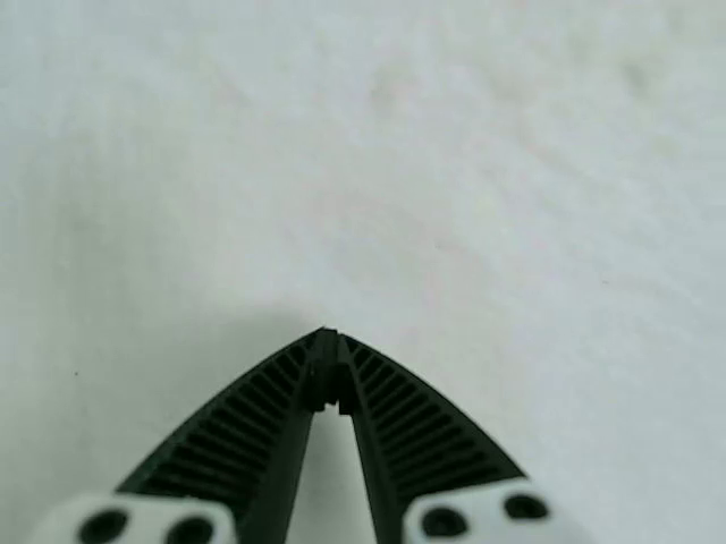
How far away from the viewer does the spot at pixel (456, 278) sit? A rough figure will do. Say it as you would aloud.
fourteen centimetres
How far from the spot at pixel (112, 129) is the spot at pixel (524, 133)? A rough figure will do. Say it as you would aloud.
thirteen centimetres
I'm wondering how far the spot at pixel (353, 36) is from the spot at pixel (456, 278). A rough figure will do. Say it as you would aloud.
eight centimetres
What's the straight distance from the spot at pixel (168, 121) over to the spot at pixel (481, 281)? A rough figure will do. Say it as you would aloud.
eleven centimetres
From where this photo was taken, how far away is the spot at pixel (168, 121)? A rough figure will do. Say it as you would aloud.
seventeen centimetres
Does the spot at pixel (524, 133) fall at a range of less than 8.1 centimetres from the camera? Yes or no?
no
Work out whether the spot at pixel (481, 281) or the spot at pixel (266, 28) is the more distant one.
the spot at pixel (266, 28)
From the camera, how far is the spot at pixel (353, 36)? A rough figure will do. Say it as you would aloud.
sixteen centimetres
